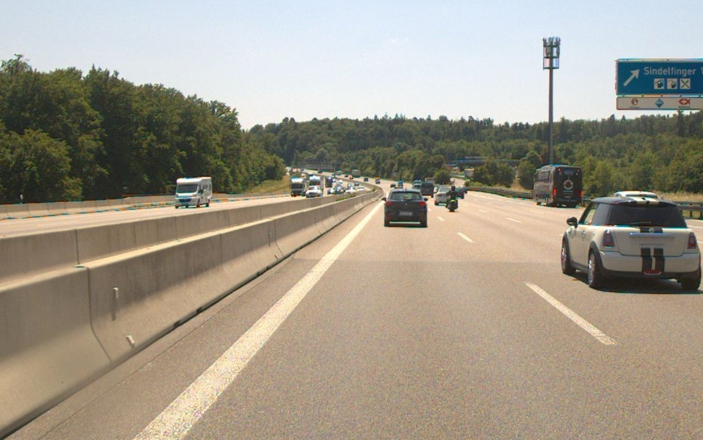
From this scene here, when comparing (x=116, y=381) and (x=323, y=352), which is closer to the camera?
(x=116, y=381)

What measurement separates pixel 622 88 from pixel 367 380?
5356cm

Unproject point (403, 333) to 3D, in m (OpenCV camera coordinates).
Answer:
(0.56, 1.15, 10.38)

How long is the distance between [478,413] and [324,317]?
16.8ft

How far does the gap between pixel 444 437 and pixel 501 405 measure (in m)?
1.10

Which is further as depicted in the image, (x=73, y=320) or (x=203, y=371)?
(x=203, y=371)

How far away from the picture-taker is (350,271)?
18.1 metres

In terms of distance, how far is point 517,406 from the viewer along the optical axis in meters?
6.93

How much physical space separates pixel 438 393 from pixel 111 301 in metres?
3.13

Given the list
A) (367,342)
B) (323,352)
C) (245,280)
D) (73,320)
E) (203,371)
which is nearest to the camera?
(73,320)

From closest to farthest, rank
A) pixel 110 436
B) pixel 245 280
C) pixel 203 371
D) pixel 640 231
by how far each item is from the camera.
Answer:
pixel 110 436 < pixel 203 371 < pixel 640 231 < pixel 245 280

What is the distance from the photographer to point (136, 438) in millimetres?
6078

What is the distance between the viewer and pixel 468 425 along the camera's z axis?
641 cm

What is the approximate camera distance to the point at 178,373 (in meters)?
8.28

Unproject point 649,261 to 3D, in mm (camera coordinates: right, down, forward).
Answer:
(4190, 558, 13389)

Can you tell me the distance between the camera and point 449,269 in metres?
18.6

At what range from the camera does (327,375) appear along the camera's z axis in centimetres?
814

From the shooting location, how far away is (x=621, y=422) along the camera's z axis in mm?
6414

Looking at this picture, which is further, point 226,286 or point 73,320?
point 226,286

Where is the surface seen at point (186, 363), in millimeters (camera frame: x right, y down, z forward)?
(-1445, 1202, 8718)

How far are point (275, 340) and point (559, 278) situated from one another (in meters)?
8.14

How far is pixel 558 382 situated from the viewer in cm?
777

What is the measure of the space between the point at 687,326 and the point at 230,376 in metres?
5.59
